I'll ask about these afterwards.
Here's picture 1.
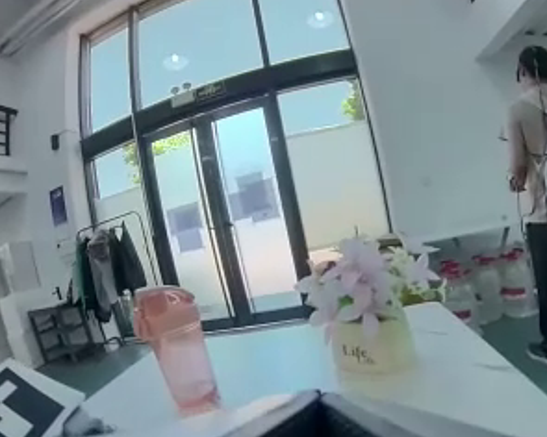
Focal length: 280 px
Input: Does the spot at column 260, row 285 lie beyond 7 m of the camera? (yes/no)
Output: No.
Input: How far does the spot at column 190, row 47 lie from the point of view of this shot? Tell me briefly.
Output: 3.13 m or so.
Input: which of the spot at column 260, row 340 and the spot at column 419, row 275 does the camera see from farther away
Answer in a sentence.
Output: It would be the spot at column 260, row 340.
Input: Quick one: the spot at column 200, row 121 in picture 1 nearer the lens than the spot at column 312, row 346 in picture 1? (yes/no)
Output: No.
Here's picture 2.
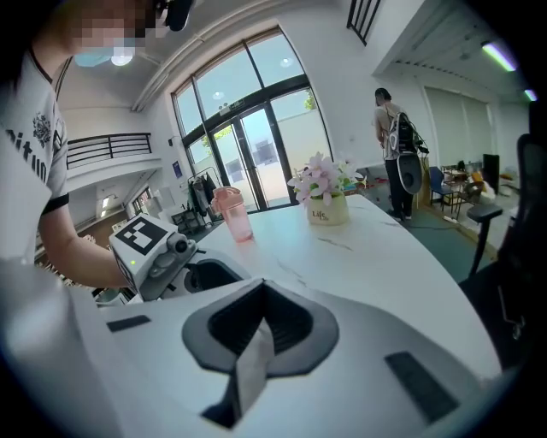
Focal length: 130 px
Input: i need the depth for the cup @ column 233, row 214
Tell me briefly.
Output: About 0.39 m from the camera.
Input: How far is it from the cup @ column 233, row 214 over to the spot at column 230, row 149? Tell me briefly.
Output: 2.99 m or so.
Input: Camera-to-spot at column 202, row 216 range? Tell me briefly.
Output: Depth: 3.32 m.
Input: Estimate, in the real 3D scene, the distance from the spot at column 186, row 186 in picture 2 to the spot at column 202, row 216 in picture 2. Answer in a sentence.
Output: I get 0.98 m.
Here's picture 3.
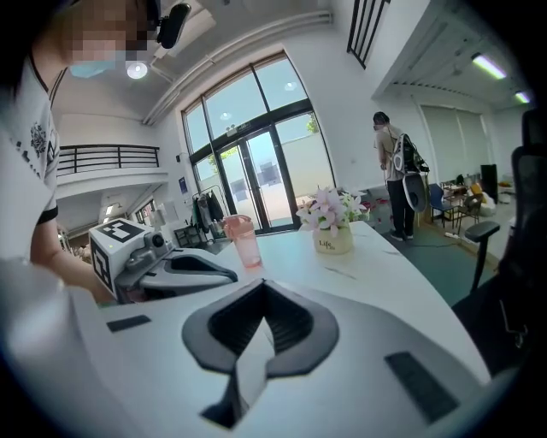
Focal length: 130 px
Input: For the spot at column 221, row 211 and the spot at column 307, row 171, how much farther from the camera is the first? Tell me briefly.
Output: Estimated 0.54 m.
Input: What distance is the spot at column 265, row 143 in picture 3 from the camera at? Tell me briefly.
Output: Roughly 2.65 m from the viewpoint.
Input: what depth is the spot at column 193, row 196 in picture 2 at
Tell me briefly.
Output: 2.97 m, roughly.
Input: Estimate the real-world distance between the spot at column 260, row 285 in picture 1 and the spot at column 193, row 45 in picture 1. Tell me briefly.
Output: About 2.88 m apart.
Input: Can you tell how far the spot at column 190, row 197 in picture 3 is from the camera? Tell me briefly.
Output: 3.30 m, roughly.
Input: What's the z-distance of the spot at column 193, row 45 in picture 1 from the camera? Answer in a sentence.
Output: It's roughly 3.12 m from the lens.
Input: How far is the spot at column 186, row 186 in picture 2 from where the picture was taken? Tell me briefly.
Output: Approximately 3.18 m.
